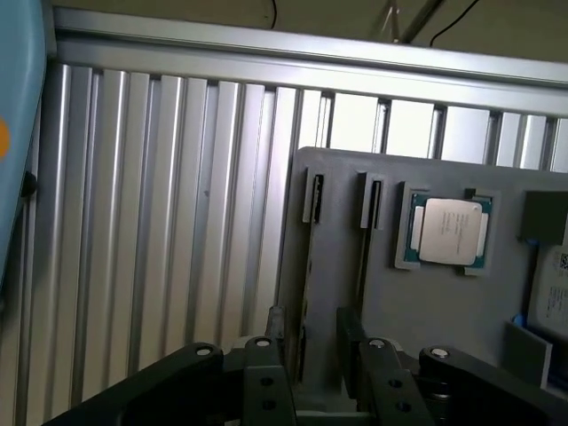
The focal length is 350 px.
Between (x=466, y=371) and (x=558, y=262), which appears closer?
(x=466, y=371)

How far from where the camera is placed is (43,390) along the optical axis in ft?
0.826

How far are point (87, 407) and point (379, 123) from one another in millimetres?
230

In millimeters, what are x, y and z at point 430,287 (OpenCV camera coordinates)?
(103, 49, 243)

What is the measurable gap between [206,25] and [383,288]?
0.218 m

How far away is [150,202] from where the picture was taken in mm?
247

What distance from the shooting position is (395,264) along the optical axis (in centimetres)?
23.2

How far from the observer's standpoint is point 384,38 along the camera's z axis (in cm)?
104.0

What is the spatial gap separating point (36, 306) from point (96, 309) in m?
0.044

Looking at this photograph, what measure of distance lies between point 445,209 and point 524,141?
8.4cm

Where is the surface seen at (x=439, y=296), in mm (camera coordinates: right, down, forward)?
(110, 56, 243)

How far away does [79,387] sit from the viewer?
0.255 m

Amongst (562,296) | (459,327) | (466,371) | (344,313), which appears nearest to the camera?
(466,371)

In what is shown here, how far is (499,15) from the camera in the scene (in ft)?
3.520

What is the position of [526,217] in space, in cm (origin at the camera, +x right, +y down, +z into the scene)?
(16.6, 0.1, 23.5)

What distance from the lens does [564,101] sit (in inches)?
9.54

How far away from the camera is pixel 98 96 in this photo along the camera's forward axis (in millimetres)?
243

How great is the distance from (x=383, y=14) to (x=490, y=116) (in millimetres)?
979

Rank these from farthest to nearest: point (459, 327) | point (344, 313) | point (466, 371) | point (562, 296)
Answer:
point (459, 327) → point (562, 296) → point (344, 313) → point (466, 371)

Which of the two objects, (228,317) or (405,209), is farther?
(228,317)

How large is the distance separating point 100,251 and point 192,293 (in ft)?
0.234

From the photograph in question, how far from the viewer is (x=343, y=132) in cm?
24.3

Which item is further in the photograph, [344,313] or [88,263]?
[88,263]
